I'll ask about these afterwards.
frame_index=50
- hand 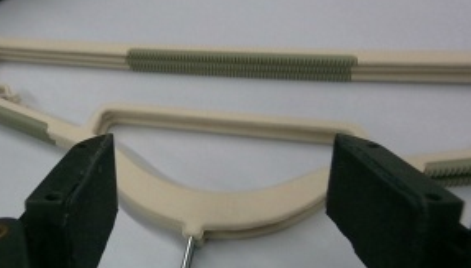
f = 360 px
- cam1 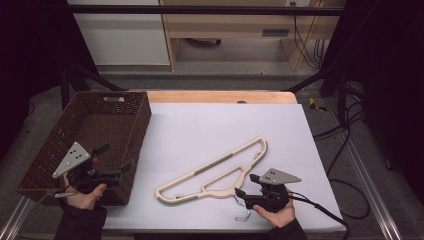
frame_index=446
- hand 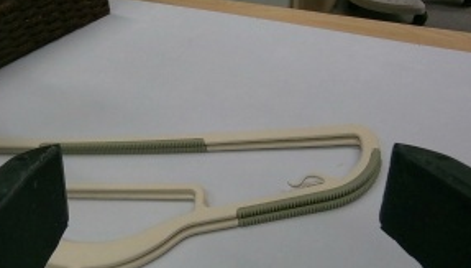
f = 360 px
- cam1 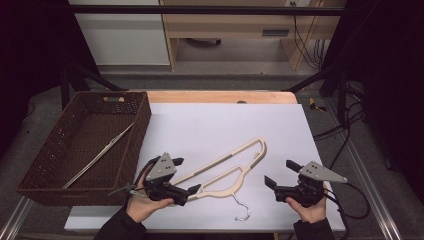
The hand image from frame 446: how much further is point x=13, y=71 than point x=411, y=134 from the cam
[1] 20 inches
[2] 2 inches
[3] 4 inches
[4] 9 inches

3

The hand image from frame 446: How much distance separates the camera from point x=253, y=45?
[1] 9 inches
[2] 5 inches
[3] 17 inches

3

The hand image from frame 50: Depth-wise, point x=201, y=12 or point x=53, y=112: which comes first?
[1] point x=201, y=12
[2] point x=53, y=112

2

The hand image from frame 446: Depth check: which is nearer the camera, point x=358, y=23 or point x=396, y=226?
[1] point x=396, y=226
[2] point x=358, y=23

1

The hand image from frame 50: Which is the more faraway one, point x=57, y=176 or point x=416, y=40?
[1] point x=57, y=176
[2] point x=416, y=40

2

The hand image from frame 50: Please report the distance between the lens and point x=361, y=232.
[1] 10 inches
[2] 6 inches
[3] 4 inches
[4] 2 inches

3

